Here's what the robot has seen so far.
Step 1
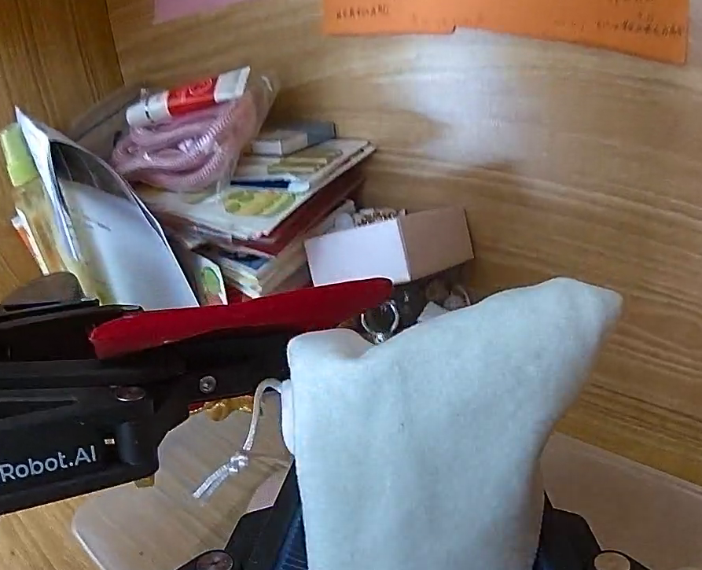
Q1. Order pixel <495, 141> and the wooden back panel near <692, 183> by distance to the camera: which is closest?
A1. The wooden back panel near <692, 183>

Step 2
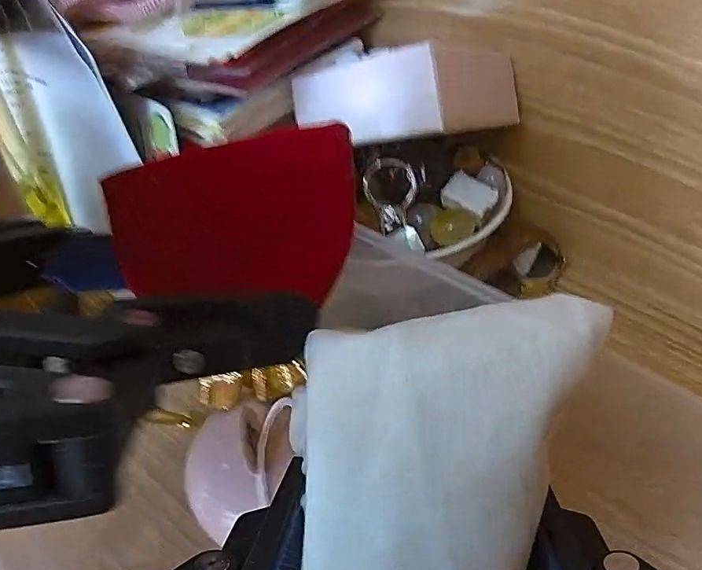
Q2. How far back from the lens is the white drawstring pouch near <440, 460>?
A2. 76 mm

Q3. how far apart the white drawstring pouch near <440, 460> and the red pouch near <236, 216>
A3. 94 mm

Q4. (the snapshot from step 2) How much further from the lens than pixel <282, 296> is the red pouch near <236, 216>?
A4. 28 mm

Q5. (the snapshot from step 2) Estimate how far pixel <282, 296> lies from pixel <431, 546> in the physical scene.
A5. 64 mm

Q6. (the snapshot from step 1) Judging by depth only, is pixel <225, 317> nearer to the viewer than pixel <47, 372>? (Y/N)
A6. N

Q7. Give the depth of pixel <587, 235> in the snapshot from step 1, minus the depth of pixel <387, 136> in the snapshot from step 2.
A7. 73 mm

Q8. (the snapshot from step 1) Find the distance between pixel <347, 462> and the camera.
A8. 79 mm

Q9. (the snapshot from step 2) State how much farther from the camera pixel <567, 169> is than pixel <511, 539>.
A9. 142 mm

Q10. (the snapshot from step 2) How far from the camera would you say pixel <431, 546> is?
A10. 69 mm

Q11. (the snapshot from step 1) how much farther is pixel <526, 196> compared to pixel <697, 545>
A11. 114 mm

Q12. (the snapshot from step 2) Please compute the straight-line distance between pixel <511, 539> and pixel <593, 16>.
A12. 193 mm

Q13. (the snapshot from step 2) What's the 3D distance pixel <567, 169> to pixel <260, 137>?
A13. 149 mm

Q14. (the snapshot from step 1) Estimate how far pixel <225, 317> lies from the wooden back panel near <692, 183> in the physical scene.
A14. 219 mm

